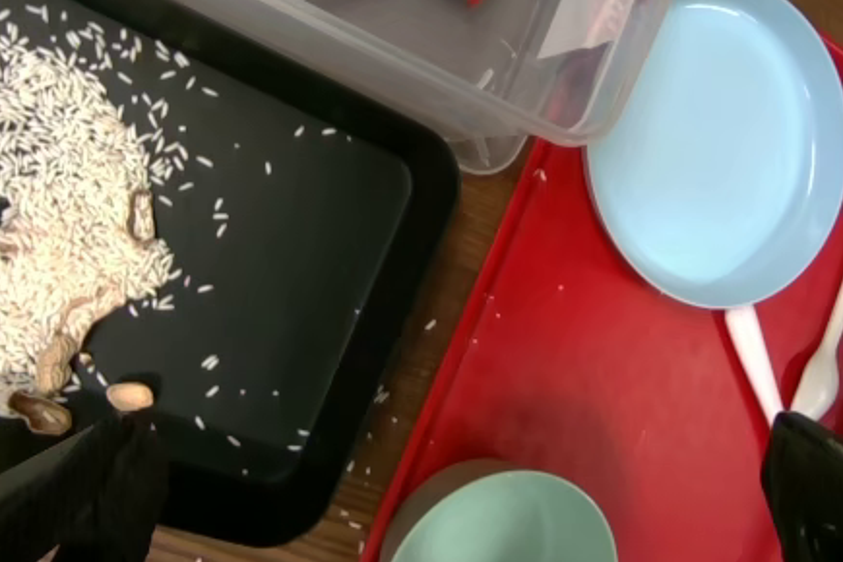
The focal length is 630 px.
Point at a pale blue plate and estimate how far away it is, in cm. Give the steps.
Position in the image: (719, 163)
Edge pixels: (655, 285), (805, 17)
Apparent size = sqrt((805 - 655)^2 + (285 - 17)^2) = 307 px
Real size: about 18.2 cm
Depth = focal length * real size / apparent size = 630 * 18.2 / 307 = 37.3 cm
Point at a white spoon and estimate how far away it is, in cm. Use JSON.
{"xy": [818, 384], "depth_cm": 39.5}
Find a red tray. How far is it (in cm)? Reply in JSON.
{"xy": [590, 386], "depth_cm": 34.6}
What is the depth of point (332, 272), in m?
0.296
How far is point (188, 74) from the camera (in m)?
0.271
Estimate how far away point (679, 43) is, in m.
0.356
